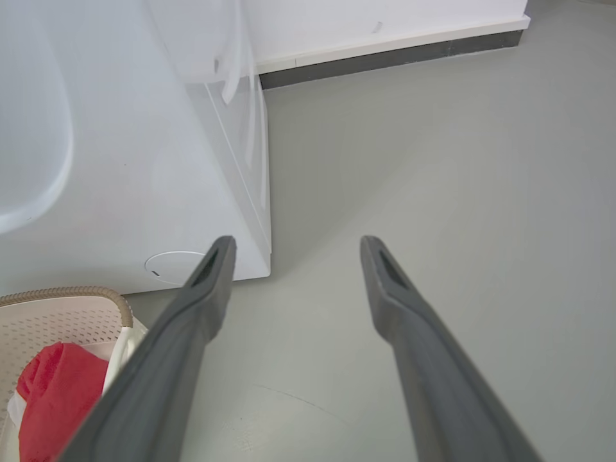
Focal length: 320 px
Depth of the spot at (58, 212) from the viewer? -> 12.7 in.
Estimate how far from the lens the spot at (35, 396) is. -> 14.7 in.
Determine whether the spot at (96, 318) is located at a distance greater than 8.1 in from the camera. -> Yes.
